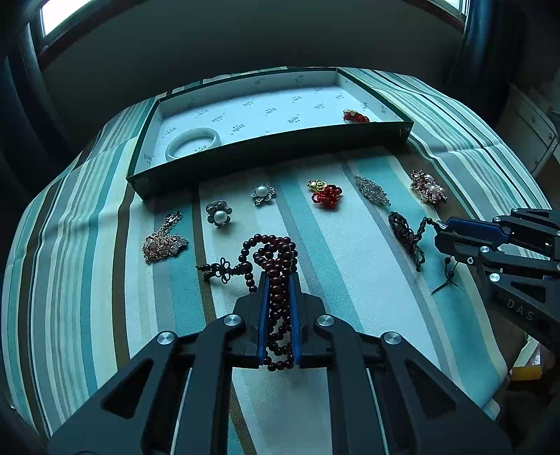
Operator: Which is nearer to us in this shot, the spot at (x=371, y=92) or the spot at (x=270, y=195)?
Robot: The spot at (x=270, y=195), it seems.
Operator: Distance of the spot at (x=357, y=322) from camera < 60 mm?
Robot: No.
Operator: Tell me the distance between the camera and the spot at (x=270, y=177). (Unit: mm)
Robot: The camera is 203 mm from the spot at (x=270, y=177).
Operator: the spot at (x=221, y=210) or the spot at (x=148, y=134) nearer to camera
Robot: The nearer one is the spot at (x=221, y=210).
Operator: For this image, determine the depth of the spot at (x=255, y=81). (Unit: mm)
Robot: About 305 mm from the camera.
